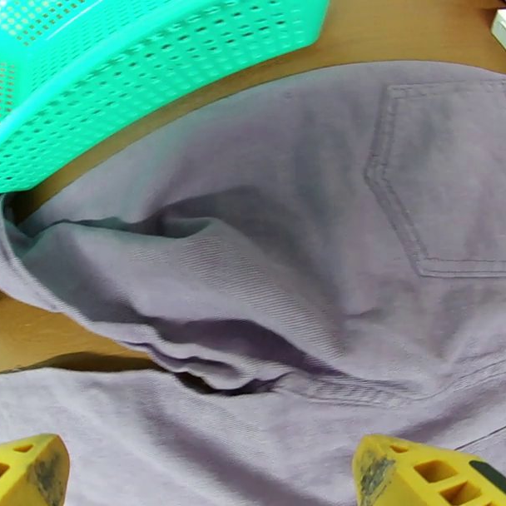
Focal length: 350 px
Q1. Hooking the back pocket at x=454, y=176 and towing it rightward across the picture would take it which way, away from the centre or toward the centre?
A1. away from the centre

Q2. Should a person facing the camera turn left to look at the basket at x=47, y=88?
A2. no

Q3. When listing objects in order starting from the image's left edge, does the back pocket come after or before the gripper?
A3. after

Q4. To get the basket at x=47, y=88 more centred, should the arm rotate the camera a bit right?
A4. no

